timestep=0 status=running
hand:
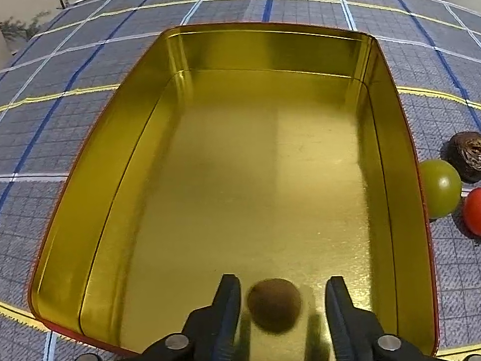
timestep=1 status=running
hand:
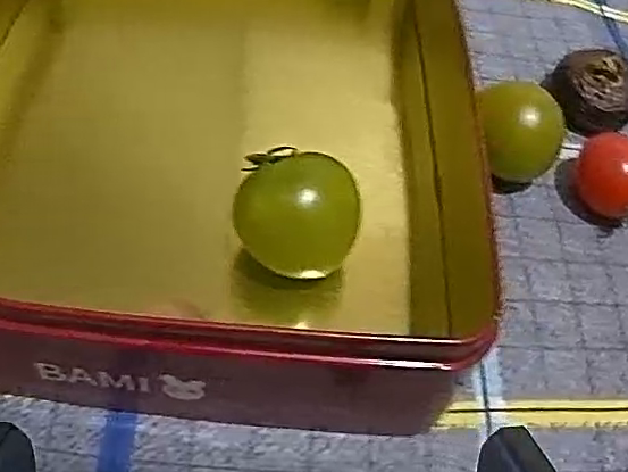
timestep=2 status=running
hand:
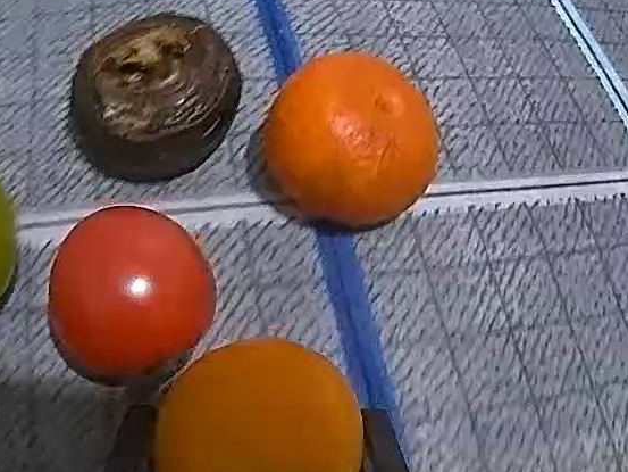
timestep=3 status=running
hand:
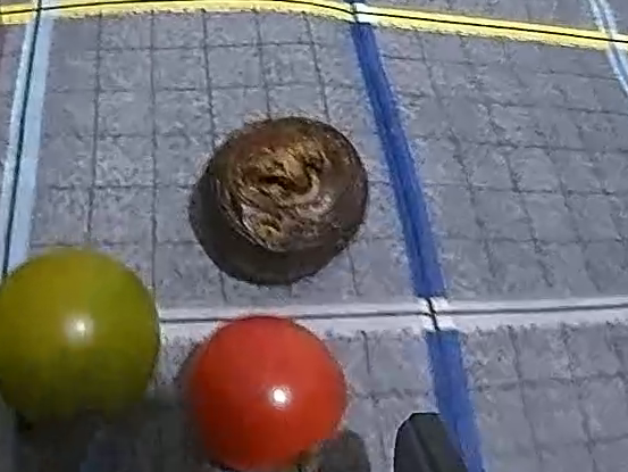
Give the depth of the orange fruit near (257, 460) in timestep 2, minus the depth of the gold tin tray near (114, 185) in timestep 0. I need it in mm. -85
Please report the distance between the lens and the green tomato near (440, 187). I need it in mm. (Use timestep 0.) 156
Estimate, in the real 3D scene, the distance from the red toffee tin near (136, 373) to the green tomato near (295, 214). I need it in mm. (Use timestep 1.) 61
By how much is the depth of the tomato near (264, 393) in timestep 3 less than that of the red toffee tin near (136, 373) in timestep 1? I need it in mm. 39
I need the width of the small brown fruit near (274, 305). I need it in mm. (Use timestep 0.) 28
